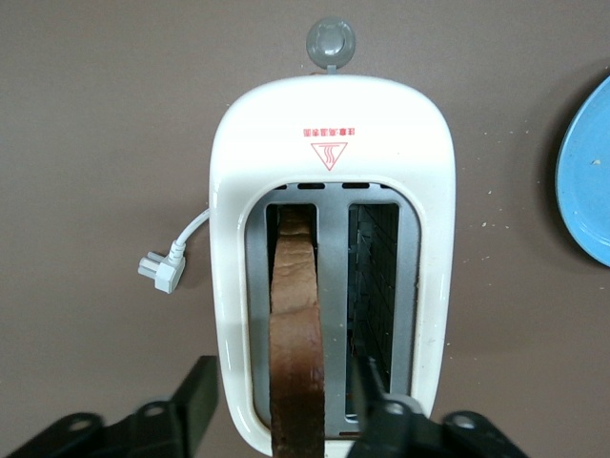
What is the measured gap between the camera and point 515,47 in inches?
12.21

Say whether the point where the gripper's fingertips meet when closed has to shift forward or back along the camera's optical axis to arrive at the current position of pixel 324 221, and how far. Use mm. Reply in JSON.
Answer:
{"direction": "forward", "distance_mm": 24}

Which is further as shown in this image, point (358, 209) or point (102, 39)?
point (102, 39)

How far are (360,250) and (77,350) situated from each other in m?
0.337

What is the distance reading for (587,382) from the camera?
388 mm

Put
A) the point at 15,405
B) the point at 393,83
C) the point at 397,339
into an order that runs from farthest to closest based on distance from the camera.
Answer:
the point at 15,405 → the point at 397,339 → the point at 393,83

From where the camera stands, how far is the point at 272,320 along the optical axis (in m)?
0.135

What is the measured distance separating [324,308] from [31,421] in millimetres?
409

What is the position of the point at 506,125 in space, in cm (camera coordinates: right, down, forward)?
(17.6, -9.6, 32.6)

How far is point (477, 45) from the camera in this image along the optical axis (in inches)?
12.22

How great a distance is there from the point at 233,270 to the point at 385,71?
229 millimetres

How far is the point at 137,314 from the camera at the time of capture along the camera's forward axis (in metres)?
0.372

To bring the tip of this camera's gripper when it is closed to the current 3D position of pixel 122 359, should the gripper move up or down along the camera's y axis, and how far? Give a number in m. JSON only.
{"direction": "down", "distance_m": 0.070}

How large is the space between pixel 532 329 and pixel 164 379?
1.267 feet

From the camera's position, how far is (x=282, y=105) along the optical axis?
17.0 cm

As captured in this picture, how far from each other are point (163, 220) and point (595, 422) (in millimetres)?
501

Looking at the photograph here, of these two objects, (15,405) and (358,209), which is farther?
(15,405)

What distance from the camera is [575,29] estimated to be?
307 mm

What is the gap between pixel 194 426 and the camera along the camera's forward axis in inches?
5.11

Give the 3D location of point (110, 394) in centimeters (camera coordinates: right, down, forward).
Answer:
(-21.4, 17.4, 39.5)

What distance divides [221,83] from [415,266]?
0.766 ft

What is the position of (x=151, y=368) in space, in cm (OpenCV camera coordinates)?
(-16.6, 14.3, 38.7)

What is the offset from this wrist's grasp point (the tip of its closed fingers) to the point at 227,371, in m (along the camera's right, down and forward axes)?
(-0.035, 0.015, 0.042)

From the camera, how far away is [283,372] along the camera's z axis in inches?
4.87

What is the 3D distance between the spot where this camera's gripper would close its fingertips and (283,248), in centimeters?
5.8

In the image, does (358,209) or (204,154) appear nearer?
(358,209)

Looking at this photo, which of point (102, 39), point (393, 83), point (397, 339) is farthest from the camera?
point (102, 39)
